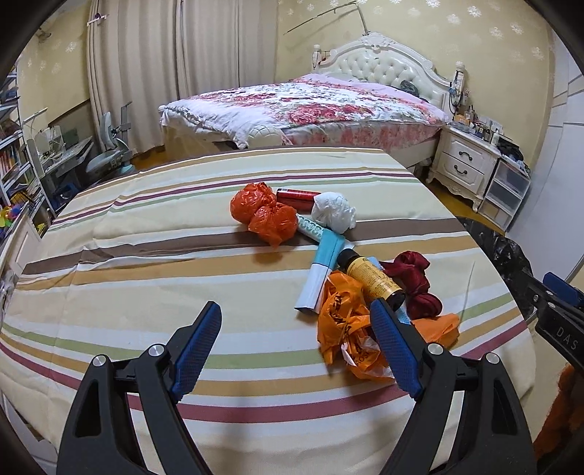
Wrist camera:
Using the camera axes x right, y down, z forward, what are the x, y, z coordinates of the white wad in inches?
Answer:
(1.6, -1.3, 8.7)
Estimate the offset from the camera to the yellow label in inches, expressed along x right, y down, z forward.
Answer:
(2.3, 1.0, 6.4)
